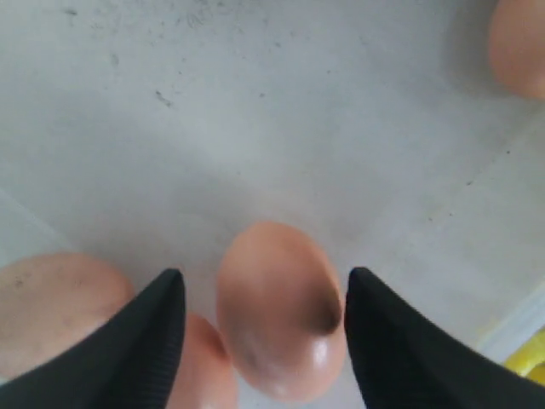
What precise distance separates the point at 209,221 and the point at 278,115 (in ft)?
0.16

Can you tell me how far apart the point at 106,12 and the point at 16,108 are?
0.166 ft

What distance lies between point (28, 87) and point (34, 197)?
42mm

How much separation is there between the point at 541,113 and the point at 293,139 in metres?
0.08

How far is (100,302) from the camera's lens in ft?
0.48

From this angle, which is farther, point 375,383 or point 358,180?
point 358,180

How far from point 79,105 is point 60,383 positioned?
0.379 feet

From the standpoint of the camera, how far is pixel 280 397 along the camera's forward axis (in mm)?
133

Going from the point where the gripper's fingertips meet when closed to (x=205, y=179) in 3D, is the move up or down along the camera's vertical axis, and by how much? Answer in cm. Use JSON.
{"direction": "up", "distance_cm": 3.5}

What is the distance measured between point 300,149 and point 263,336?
65mm

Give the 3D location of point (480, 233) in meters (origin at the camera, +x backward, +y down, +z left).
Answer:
(-0.152, 0.017, -0.075)

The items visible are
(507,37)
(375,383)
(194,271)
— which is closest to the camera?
(375,383)

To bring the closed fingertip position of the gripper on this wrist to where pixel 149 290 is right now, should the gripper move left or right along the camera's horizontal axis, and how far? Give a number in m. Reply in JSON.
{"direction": "left", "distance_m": 0.029}

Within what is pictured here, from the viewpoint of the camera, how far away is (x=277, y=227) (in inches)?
6.04

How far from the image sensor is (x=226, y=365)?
0.15 metres

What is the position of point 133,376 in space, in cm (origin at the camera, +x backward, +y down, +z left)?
(-7.4, 3.3, 2.4)

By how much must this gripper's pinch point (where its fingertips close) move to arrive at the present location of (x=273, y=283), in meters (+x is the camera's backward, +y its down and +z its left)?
(-0.014, -0.001, -0.001)

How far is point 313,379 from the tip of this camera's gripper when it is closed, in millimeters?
32

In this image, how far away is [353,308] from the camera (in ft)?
0.36

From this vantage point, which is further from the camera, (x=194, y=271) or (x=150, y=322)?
(x=194, y=271)

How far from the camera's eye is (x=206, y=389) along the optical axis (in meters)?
0.14

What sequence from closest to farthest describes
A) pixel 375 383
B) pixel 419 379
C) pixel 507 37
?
pixel 419 379 < pixel 375 383 < pixel 507 37

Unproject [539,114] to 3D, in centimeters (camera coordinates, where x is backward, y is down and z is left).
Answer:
(-14.1, -2.4, -8.9)

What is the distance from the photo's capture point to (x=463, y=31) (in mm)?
138

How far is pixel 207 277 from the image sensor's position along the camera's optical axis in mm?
164

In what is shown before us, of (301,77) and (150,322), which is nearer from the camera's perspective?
(150,322)

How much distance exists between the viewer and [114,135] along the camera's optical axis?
157 mm
